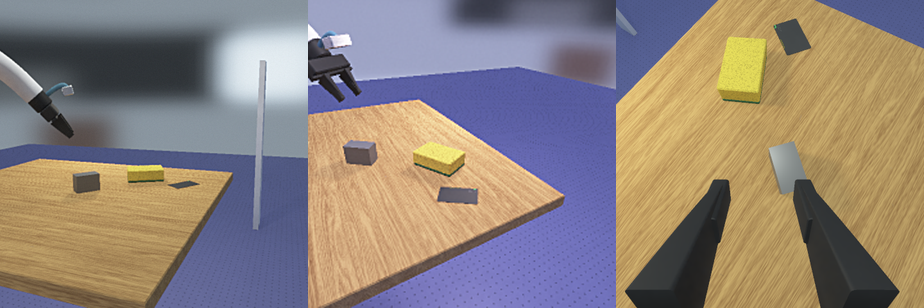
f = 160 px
From where the camera stands, is the card at (x=791, y=36) or the sponge at (x=743, y=70) closer?
sponge
From where the camera stands, is pixel (x=798, y=258) or pixel (x=683, y=90) closer?
pixel (x=798, y=258)
From where the camera stands, is pixel (x=849, y=55) or the block at (x=786, y=166) closer?
block at (x=786, y=166)
From where the camera stands, is pixel (x=618, y=181) or pixel (x=706, y=9) closer?
pixel (x=618, y=181)
distance camera pixel (x=660, y=214)
Answer in metres.
0.253
Work out how far pixel (x=814, y=167) is from the camera's viewpoint. Answer in metres.
0.273
